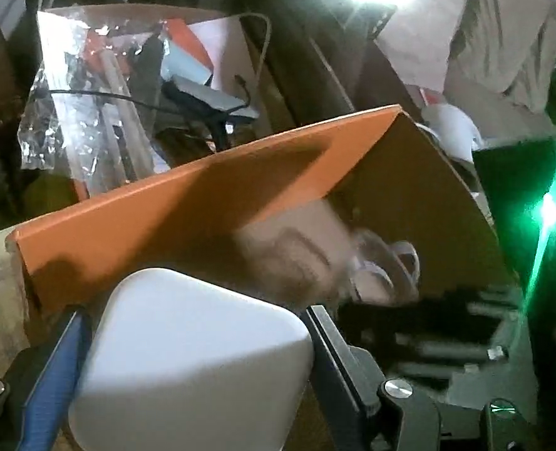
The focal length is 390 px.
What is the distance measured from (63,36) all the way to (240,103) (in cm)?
25.5

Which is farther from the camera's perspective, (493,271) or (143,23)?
(143,23)

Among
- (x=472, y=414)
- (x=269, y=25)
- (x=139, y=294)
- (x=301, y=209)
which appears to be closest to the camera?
(x=472, y=414)

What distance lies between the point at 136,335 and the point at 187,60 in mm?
478

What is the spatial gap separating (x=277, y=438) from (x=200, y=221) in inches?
4.70

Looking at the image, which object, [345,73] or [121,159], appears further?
[345,73]

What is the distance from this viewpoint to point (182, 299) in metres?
0.099

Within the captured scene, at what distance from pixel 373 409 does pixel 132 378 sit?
5.8 centimetres

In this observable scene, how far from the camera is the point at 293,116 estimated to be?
572 millimetres

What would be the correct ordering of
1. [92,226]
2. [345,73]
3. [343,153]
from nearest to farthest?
[92,226]
[343,153]
[345,73]

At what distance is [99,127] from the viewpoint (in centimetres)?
38.4

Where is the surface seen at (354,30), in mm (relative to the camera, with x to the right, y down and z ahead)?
(113, -254, 463)

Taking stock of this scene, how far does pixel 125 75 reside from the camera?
0.448m

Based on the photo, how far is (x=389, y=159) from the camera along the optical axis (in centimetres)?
25.8

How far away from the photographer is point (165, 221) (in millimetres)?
159

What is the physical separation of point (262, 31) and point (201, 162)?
530mm

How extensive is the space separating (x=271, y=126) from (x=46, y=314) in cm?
46.8

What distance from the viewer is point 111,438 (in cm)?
8.2

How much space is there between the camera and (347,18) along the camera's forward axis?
462 mm

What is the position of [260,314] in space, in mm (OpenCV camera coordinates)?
(-4, 24, 101)

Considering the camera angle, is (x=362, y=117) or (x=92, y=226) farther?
(x=362, y=117)

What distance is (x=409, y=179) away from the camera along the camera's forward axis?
0.255m

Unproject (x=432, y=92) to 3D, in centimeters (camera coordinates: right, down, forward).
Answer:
(40.8, -32.6, 89.5)
